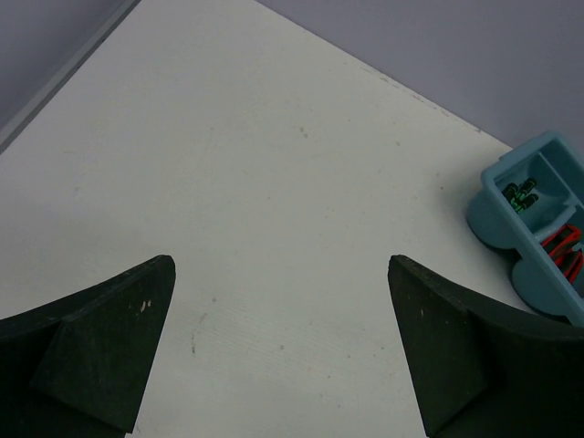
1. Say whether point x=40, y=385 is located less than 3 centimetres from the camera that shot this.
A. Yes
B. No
B. No
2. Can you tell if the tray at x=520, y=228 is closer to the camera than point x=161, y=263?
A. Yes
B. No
B. No
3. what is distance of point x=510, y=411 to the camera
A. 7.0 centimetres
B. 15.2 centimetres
A. 7.0 centimetres
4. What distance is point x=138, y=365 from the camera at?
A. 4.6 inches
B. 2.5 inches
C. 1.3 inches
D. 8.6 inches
A. 4.6 inches
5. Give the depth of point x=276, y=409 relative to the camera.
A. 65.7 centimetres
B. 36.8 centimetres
B. 36.8 centimetres
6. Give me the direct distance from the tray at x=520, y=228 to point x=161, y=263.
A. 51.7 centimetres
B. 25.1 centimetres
A. 51.7 centimetres
